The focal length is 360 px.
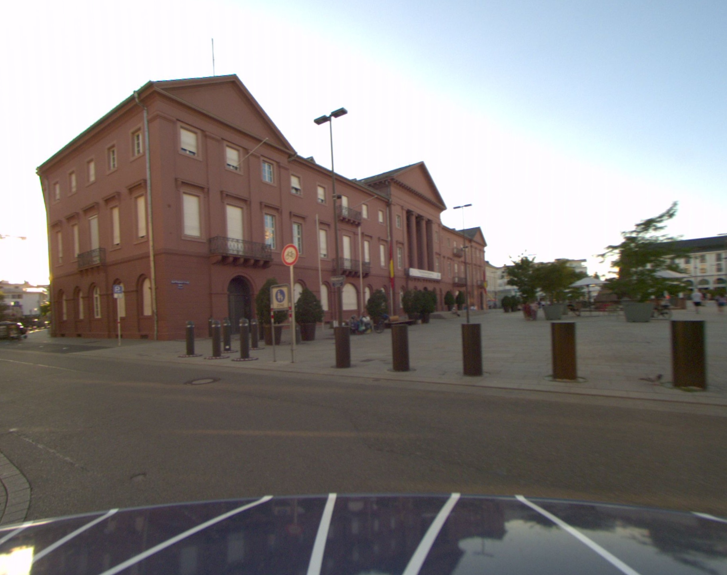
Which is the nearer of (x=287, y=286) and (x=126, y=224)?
(x=126, y=224)

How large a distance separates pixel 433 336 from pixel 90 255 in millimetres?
24461

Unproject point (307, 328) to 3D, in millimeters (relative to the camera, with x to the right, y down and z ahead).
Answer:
(-2920, 2114, 18285)

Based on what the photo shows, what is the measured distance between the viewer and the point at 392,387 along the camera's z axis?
23.4 feet

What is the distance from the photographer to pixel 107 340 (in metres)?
22.4

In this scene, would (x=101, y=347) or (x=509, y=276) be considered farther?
(x=509, y=276)

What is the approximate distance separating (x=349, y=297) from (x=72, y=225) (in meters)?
23.2

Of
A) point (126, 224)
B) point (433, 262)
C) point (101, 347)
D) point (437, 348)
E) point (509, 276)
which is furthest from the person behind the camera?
point (433, 262)

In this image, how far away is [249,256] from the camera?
2501 centimetres

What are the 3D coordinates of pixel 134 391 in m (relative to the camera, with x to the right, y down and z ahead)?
(-5.19, 2.33, 7.71)

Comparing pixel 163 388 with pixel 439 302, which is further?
pixel 439 302

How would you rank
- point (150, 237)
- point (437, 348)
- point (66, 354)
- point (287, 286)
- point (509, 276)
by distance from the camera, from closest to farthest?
1. point (437, 348)
2. point (66, 354)
3. point (150, 237)
4. point (287, 286)
5. point (509, 276)

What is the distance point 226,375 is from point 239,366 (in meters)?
1.34

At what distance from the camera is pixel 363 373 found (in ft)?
28.5

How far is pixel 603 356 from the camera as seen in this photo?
9.97 m

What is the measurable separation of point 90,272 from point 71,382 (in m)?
19.1

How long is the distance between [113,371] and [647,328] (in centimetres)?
2248

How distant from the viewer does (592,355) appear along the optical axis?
1014 centimetres

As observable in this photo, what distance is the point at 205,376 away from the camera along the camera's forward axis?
887 centimetres

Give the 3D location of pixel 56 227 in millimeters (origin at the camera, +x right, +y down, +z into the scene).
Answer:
(-24967, -4896, 27967)

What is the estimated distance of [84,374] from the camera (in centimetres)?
1019

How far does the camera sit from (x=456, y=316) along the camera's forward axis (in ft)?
142

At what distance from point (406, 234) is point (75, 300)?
117 feet
